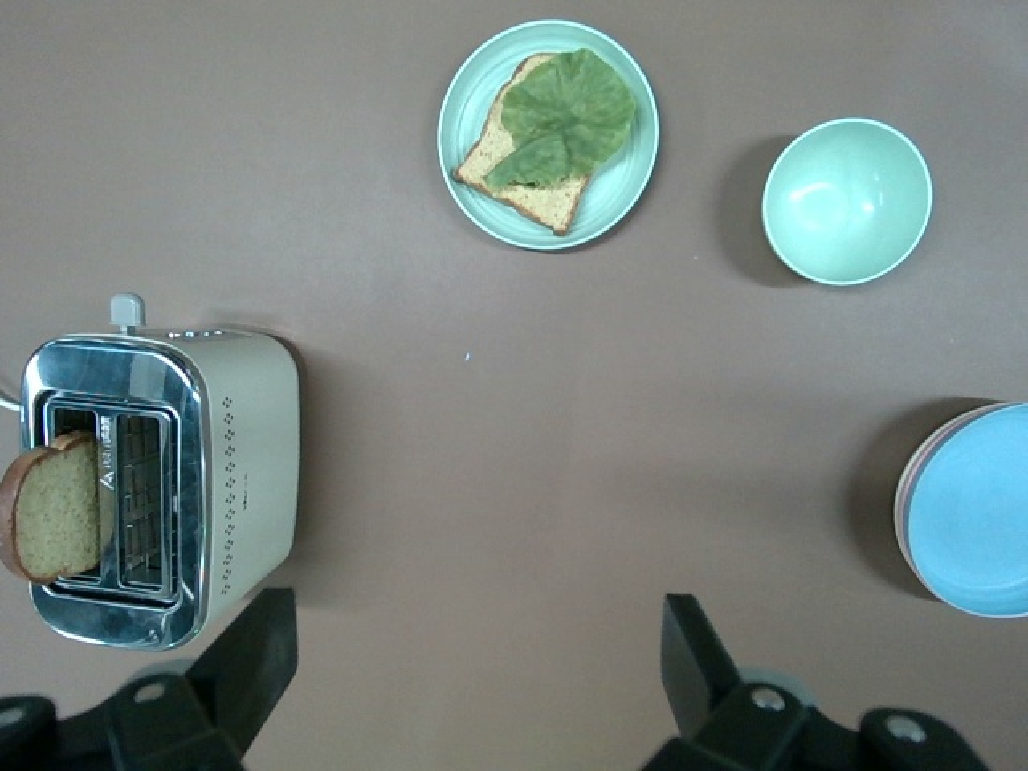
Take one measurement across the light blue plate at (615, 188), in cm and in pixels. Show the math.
True span ≈ 19.9 cm
Edges: (437, 135), (657, 135)
Span in the image = 657 - 437 = 220 px
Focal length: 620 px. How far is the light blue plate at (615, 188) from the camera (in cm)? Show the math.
Depth = focal length × true span / span in the image = 620 × 19.9 / 220 = 56.1 cm
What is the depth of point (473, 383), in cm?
61.5
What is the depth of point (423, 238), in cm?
60.2
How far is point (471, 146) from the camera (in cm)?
56.6
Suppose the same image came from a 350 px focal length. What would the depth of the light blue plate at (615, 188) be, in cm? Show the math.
Depth = focal length × true span / span in the image = 350 × 19.9 / 220 = 31.7 cm
